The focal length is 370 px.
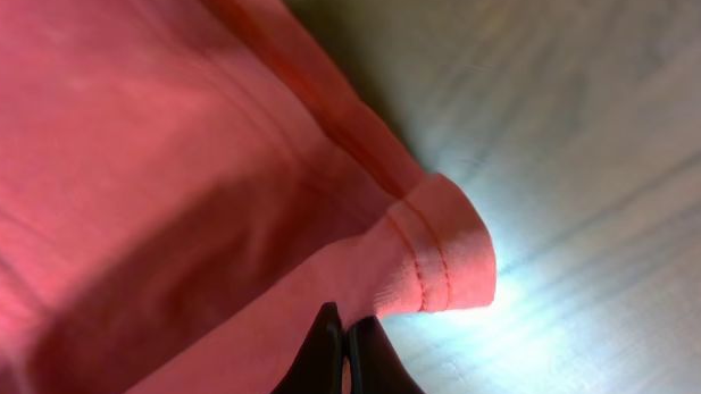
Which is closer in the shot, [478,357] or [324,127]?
[324,127]

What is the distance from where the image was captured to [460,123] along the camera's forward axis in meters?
0.150

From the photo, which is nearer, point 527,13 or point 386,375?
point 386,375

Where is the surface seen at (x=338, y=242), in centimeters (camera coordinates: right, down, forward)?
(-0.6, 2.0, 16.4)

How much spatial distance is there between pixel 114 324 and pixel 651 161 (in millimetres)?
261

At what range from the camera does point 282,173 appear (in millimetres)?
153

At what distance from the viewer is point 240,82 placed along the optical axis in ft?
0.446

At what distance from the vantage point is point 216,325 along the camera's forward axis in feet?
0.591

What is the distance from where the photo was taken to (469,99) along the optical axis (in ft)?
0.478

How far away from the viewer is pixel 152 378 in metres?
0.188

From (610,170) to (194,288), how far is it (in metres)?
0.197

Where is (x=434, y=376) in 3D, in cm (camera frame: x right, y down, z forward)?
(4.8, 10.3, 21.2)

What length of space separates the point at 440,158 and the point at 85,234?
155mm

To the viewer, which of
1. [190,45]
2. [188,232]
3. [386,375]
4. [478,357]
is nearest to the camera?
[386,375]

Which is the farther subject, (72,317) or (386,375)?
(72,317)

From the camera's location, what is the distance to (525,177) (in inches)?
6.40

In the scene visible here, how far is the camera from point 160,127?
140 mm

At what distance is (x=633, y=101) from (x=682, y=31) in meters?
0.028

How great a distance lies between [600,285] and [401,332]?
0.348ft

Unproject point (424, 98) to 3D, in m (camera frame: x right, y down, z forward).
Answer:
(0.029, -0.039, 0.144)

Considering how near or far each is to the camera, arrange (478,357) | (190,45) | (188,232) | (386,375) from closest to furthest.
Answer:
(386,375) → (190,45) → (188,232) → (478,357)

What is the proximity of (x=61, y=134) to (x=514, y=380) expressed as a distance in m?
0.259

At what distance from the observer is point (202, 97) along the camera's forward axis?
13.7cm
